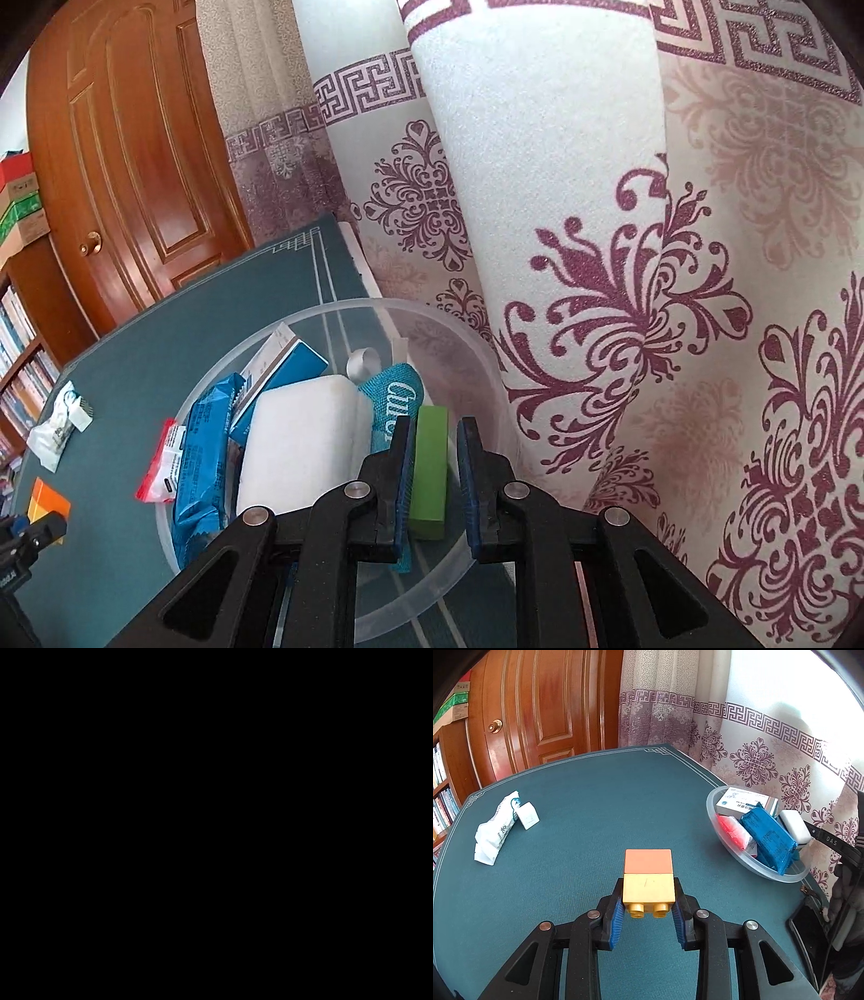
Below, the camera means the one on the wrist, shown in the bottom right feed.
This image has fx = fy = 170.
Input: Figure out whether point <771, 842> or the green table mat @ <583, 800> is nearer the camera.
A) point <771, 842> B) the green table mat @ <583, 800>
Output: A
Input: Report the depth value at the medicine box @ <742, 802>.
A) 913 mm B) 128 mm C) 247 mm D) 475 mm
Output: C
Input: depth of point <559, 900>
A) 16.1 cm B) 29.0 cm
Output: A
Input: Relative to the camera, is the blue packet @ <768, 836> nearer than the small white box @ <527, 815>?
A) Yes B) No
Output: A
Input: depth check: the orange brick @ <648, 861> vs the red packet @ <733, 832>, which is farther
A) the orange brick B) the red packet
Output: B
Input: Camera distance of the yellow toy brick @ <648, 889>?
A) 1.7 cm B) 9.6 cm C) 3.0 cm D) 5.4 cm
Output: B
